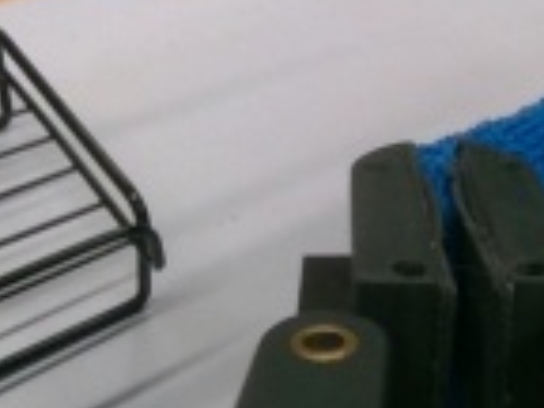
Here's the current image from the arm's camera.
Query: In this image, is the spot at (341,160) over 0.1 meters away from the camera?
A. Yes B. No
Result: A
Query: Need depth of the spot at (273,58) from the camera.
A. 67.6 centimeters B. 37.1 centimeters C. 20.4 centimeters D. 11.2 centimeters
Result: B
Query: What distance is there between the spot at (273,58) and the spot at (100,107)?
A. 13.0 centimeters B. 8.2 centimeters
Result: B
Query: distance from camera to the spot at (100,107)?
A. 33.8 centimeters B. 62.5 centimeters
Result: A
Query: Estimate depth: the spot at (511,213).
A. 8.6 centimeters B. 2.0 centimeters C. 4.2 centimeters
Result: A
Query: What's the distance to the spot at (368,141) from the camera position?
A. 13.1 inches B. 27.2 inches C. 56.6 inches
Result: A
